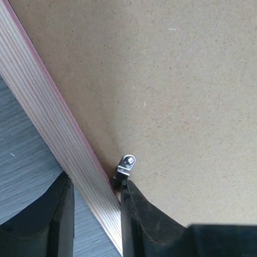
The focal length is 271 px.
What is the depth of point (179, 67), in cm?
13.4
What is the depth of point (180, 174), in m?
0.169
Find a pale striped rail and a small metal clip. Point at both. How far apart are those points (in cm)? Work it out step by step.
Pale striped rail: pixel (29, 81), depth ≈ 11.7 cm
Small metal clip: pixel (127, 164), depth ≈ 15.8 cm
Offset across the image ≈ 6.0 cm
Depth offset = 15.8 − 11.7 = 4.1 cm
Total distance = √(offset across the image² + depth offset²) = √(6.0² + 4.1²) = 7.3 cm
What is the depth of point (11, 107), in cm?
13.0
